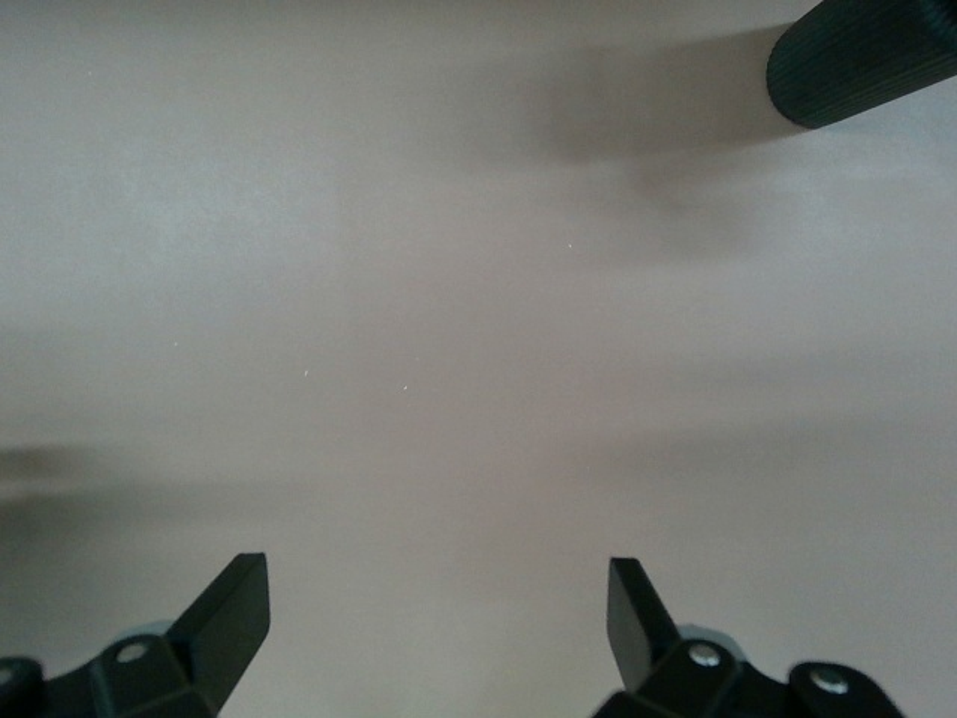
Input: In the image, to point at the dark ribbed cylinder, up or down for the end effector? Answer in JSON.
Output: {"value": "up"}
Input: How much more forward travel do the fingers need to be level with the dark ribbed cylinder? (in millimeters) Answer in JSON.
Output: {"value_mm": 252}
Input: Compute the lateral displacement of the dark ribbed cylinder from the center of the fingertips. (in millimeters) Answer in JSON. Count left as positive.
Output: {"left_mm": -265}
